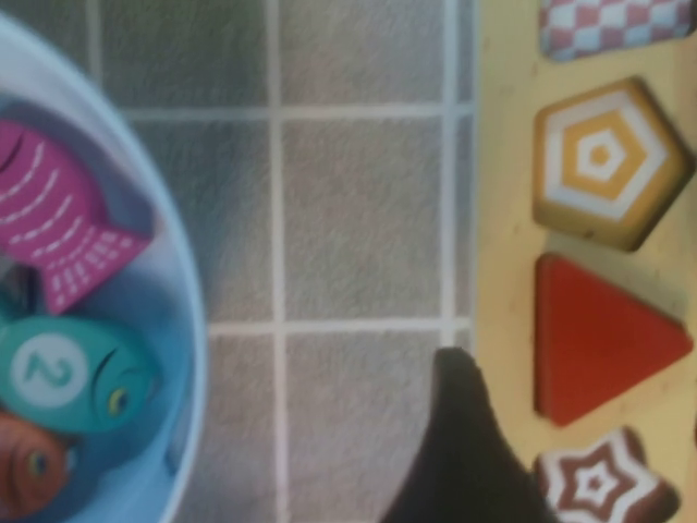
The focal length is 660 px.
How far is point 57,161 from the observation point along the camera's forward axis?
0.136 metres

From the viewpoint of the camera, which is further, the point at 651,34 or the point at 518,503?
the point at 651,34

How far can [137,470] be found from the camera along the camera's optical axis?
0.139 m

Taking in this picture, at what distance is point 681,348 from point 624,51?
0.067 m

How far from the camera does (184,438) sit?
0.114 meters

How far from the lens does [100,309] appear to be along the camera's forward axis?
0.486 ft

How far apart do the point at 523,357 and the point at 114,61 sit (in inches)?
4.49

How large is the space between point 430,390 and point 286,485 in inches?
1.63

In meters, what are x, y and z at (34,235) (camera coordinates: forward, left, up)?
(0.137, 0.063, 0.007)

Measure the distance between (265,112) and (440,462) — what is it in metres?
0.097

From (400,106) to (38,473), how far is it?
0.369 ft

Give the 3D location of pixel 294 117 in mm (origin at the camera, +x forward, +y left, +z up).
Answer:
(150, 10, 35)

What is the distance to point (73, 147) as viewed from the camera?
0.142 metres

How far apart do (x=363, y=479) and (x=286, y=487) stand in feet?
0.060

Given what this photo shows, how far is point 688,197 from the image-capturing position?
151 mm

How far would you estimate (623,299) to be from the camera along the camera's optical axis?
146 millimetres

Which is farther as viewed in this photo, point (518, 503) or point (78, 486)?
point (78, 486)

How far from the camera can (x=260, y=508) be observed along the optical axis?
6.26 inches

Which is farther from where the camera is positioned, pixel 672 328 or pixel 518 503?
pixel 672 328

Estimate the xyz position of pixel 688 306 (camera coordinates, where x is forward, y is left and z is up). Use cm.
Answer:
(15.3, -8.0, -0.9)

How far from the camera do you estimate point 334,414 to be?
0.157 m
